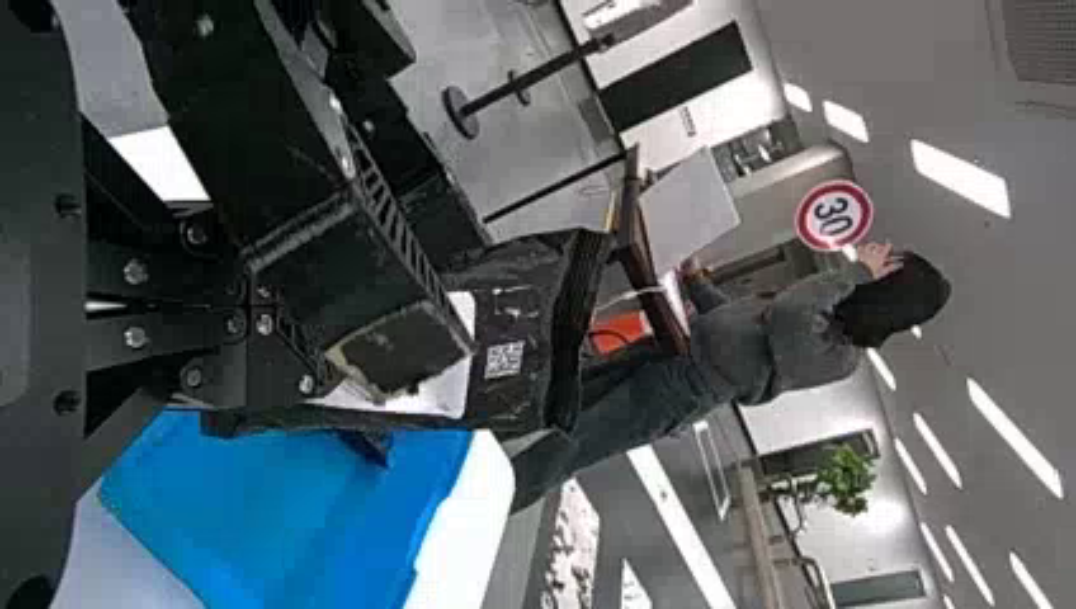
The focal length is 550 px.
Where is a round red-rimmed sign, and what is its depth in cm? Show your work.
Pixel: (836, 214)
Edges: (798, 215), (871, 215)
Size in pixels = 871 − 798 = 73 px
Physical size ≈ 42.9 cm
Distance from the camera = focal length × physical size / size in pixels = 550 × 42.9 / 73 = 323.2 cm
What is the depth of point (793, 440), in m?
7.466
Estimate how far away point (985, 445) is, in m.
4.799
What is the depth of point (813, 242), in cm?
356.4
